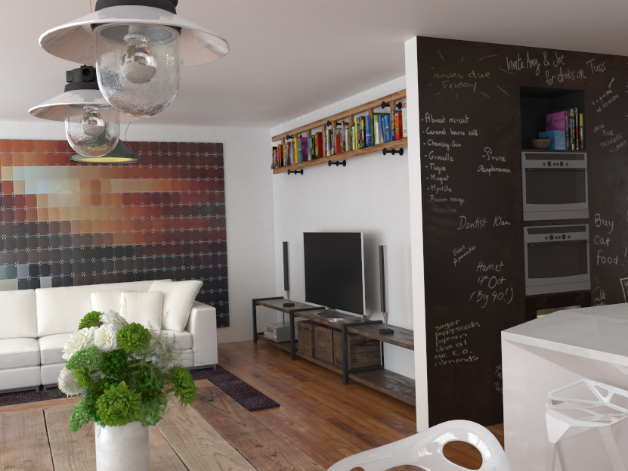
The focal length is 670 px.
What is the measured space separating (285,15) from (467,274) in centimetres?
196

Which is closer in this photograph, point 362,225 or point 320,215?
point 362,225

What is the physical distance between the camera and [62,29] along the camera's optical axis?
4.20 ft

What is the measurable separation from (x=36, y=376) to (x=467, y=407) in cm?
357

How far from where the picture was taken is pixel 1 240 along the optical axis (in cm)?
681

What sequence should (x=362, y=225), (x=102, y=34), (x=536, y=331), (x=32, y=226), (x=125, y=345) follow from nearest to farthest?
(x=102, y=34) < (x=125, y=345) < (x=536, y=331) < (x=362, y=225) < (x=32, y=226)

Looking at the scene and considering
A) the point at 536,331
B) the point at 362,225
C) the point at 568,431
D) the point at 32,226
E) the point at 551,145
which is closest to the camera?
the point at 568,431

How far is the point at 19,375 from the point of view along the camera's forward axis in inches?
219

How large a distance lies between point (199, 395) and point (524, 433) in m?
1.38

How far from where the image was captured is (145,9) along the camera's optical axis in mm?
1255

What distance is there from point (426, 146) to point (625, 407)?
84.0 inches

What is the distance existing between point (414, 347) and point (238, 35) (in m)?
2.23

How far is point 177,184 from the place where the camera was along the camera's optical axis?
7.55m

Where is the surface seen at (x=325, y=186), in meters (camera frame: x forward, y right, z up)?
(6.70, 0.11, 0.49)

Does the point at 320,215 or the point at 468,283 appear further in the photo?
the point at 320,215

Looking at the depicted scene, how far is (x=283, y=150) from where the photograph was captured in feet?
23.7

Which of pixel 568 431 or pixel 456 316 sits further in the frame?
pixel 456 316

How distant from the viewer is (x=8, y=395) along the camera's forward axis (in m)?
5.54

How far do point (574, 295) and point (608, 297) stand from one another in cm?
34

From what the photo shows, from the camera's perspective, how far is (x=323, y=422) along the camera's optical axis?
460 cm

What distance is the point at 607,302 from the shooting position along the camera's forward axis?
15.9ft

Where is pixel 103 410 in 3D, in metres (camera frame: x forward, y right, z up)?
(1.58, -0.49, -0.41)

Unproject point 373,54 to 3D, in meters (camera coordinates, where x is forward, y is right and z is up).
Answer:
(4.58, 0.41, 1.24)
